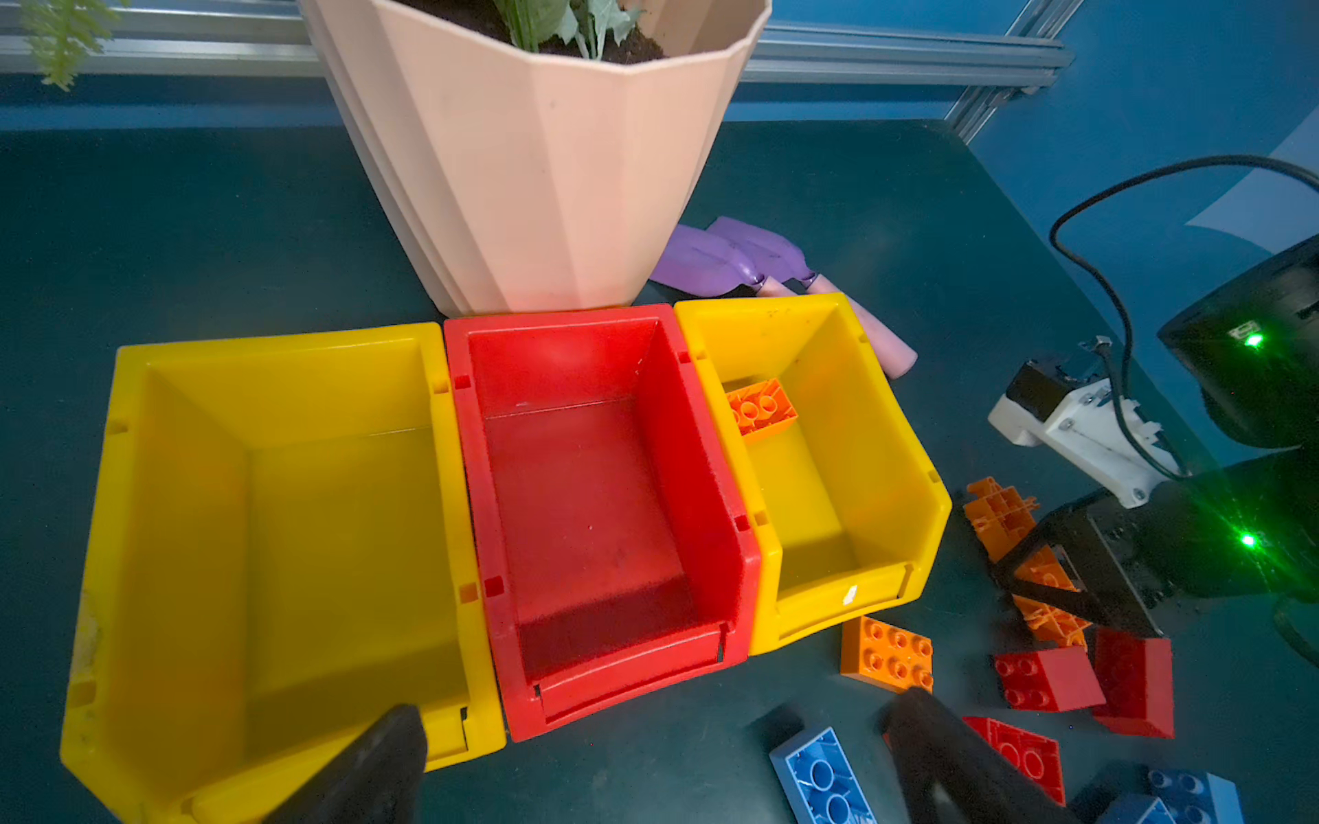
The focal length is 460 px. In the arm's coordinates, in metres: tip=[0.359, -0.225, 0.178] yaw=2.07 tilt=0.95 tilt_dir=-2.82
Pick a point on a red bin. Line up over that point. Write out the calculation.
Red bin: at (620, 685)
Spot straight below the gripper: (578, 702)
Offset right in the image ≈ 0.019 m
Offset up in the image ≈ 0.006 m
Image right, in the arm's axes = (cos(yaw), sin(yaw)) = (cos(2.07), sin(2.07)) = (-0.479, 0.878)
Image up, in the arm's axes = (-sin(yaw), cos(yaw)) = (-0.878, -0.479)
Move = offset right · image right + offset up · image up = 0.019 · (-0.479, 0.878) + 0.006 · (-0.878, -0.479) = (-0.014, 0.014) m
Goal = tip + move = (0.359, -0.225) + (-0.014, 0.014) = (0.345, -0.211) m
Length of the move = √((-0.014)² + 0.014²) = 0.01980 m
Already lined up (within 0.02 m)? 0.01980 < 0.02, so yes
